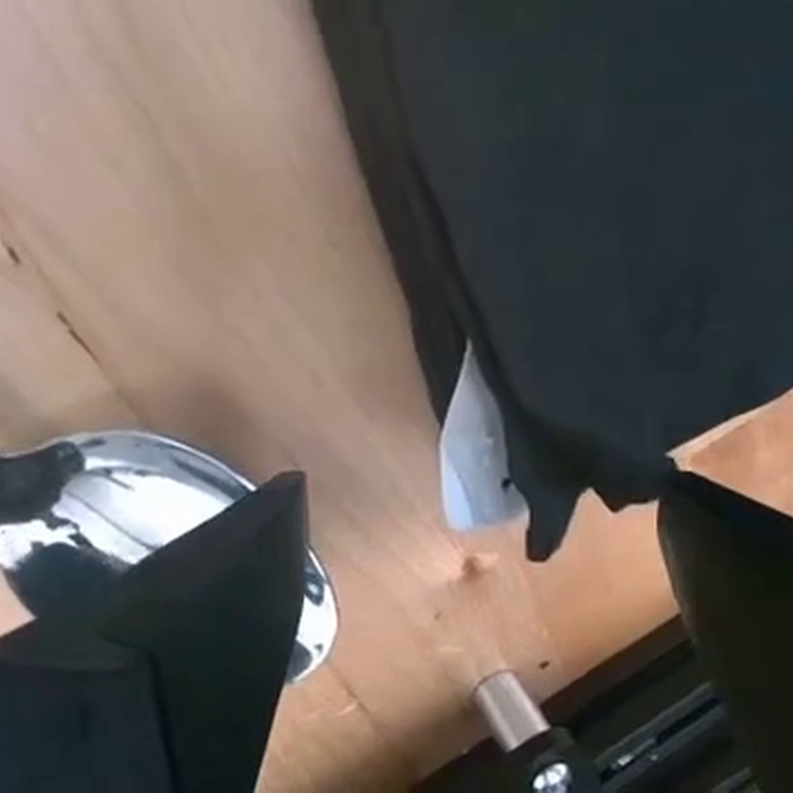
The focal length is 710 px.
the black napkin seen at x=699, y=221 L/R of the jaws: right
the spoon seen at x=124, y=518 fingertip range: 2.1 in
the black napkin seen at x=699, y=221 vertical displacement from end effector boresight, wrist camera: up 1.6 in
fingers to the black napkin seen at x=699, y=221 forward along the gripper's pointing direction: 1.2 in
